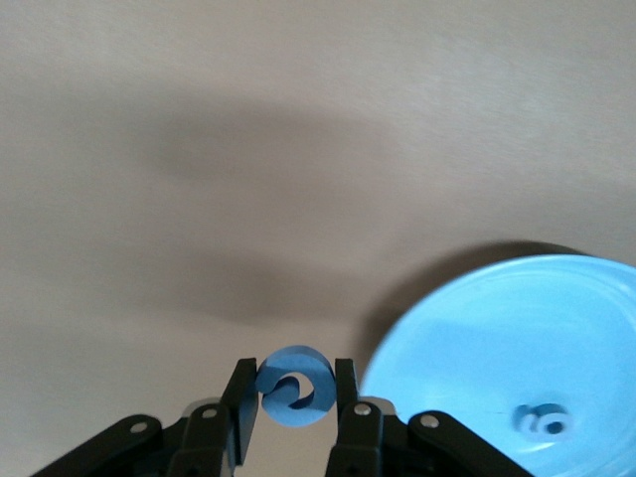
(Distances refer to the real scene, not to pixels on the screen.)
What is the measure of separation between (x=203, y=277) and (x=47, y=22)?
15.3cm

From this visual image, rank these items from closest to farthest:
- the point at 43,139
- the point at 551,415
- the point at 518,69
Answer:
the point at 518,69
the point at 43,139
the point at 551,415

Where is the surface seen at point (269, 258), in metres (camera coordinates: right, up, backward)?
(-0.029, -0.011, -0.224)

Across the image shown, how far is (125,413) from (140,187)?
0.160 meters

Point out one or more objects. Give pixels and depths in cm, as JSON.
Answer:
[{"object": "blue plate", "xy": [517, 339], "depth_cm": 22.5}, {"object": "round blue letter", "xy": [291, 388], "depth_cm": 14.9}]

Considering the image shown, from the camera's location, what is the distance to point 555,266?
201mm

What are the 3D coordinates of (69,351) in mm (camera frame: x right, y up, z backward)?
(-165, -73, -250)

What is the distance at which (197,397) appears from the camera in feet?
0.838

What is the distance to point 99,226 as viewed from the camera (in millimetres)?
223

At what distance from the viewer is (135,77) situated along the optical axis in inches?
7.80

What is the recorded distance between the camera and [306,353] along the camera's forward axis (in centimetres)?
14.7

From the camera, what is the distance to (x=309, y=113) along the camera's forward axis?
0.199m

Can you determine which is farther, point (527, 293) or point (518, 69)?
point (527, 293)

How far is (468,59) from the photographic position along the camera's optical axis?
0.616 feet

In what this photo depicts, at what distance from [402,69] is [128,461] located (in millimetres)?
193

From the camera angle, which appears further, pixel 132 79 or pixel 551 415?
pixel 551 415

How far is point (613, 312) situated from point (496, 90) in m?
0.140

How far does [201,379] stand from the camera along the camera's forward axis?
0.251m
